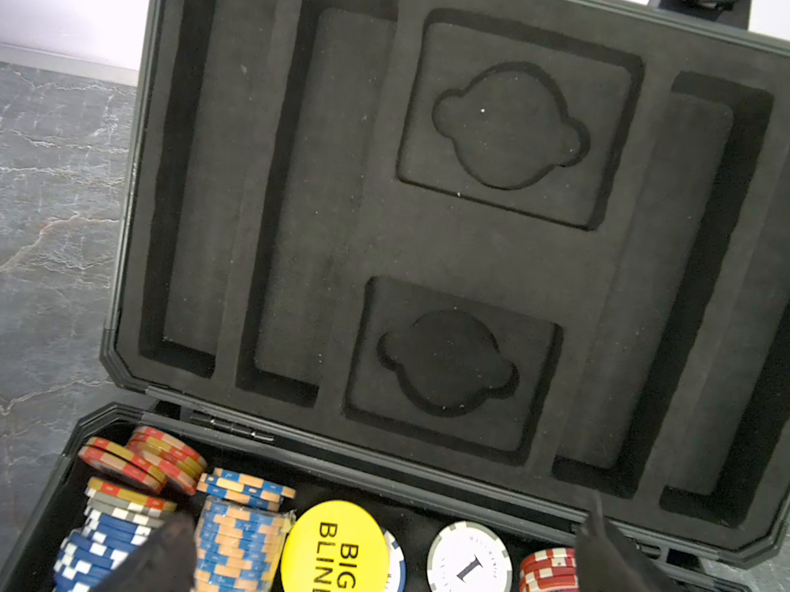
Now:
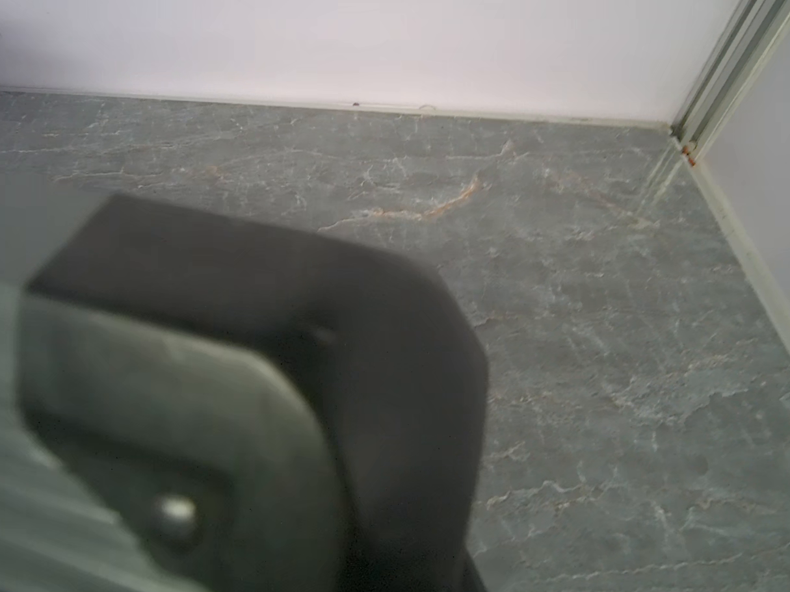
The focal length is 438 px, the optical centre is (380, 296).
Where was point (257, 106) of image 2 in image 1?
hidden
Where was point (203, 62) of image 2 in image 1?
hidden
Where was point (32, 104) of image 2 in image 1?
[18, 84]
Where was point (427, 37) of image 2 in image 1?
hidden
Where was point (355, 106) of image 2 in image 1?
hidden
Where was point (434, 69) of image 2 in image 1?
hidden
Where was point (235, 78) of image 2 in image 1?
hidden
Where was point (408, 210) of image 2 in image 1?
hidden
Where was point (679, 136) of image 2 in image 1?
out of view
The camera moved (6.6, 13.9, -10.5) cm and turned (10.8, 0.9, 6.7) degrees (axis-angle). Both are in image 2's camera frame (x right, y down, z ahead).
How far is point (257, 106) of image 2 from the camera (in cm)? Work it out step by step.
Same point in image 1: hidden, so can't triangulate
Depth by eye ≈ 47.9 cm
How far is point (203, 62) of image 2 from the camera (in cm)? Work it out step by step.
Same point in image 1: hidden, so can't triangulate
Depth by eye ≈ 47.8 cm
